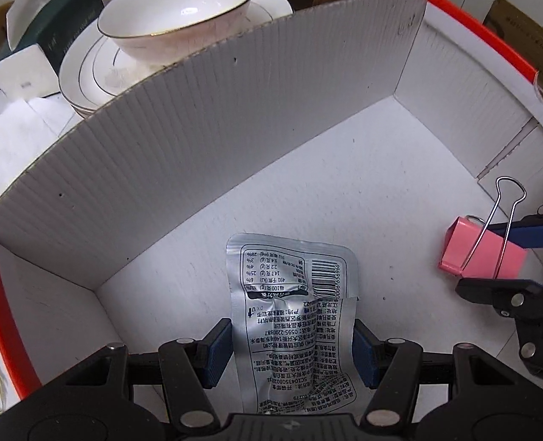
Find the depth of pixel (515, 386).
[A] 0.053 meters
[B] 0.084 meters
A
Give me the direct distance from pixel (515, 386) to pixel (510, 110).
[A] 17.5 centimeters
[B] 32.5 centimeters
A
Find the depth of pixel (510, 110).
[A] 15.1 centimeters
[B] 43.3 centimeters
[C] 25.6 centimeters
A
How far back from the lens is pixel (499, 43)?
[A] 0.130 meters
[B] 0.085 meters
A
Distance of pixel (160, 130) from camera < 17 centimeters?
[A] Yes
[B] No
A
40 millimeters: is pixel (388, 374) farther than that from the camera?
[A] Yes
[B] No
A
